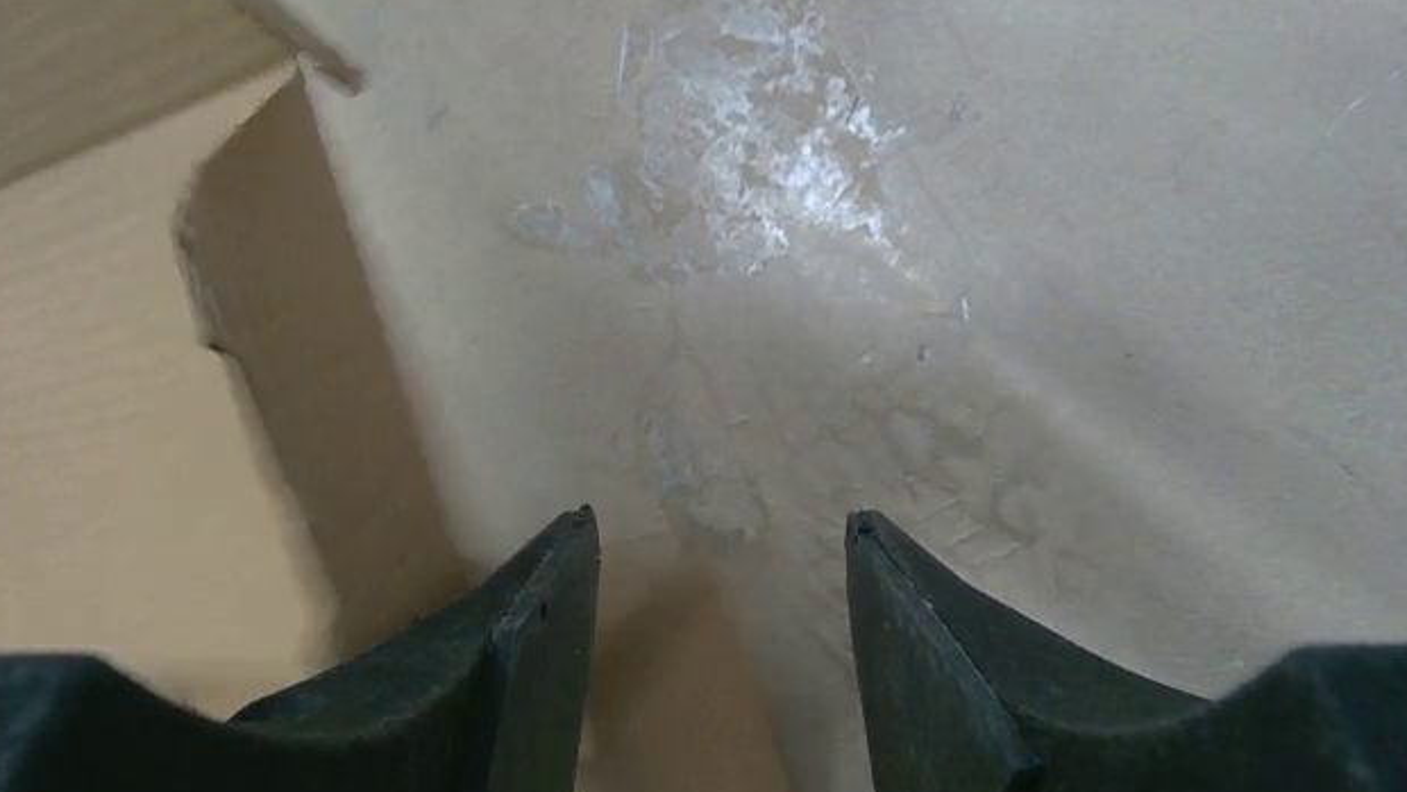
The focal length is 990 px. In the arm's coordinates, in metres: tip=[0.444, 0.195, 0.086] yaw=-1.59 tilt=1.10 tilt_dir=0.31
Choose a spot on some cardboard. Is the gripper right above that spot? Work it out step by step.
Cardboard: pixel (53, 477)
Where the gripper would land: (906, 578)
Offset right in the picture ~ -0.106 m
Offset up in the picture ~ 0.016 m
Picture right, in the arm's axes = (cos(yaw), sin(yaw)) = (cos(-1.59), sin(-1.59)) = (-0.019, -1.000)
Picture up, in the arm's axes = (-sin(yaw), cos(yaw)) = (1.000, -0.019)
Move = offset right * picture right + offset up * picture up = -0.106 * (-0.019, -1.000) + 0.016 * (1.000, -0.019) = (0.018, 0.106) m
New position = tip + move = (0.444, 0.195) + (0.018, 0.106) = (0.462, 0.301) m
Length of the move = sqrt(0.018**2 + 0.106**2) = 0.108 m
Lined up (within 0.02 m)? 0.108 >= 0.02, so no
